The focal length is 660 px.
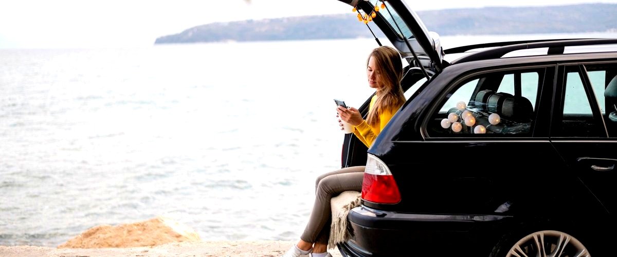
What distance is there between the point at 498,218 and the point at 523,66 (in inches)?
31.0

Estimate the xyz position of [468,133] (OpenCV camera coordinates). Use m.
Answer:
(0.82, 0.03, 3.41)

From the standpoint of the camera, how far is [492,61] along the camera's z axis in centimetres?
339

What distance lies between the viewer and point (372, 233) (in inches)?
132

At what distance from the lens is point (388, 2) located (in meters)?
3.24

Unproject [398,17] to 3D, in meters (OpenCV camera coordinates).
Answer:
(0.53, -0.65, 3.88)

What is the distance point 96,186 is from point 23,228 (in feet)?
16.1

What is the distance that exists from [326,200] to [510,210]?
115 centimetres

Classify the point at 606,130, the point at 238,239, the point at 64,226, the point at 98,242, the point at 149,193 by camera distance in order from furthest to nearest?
the point at 149,193 > the point at 64,226 > the point at 238,239 > the point at 98,242 > the point at 606,130

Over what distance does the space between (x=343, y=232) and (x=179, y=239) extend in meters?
4.08

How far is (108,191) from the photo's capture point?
17875mm

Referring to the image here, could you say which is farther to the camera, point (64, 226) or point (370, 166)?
point (64, 226)

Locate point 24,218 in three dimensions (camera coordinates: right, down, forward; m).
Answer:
(-6.45, 2.04, 15.05)

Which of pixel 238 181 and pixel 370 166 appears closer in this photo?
pixel 370 166

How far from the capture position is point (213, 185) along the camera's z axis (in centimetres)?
1847

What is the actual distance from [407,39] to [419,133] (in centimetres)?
79

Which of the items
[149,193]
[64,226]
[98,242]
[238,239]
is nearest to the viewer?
[98,242]

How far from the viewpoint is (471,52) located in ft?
11.7

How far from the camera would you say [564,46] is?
11.5 feet

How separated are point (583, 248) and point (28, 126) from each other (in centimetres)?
3560

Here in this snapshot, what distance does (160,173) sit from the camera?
20.4 m

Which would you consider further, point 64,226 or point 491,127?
point 64,226

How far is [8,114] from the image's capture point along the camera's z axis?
40.8 m
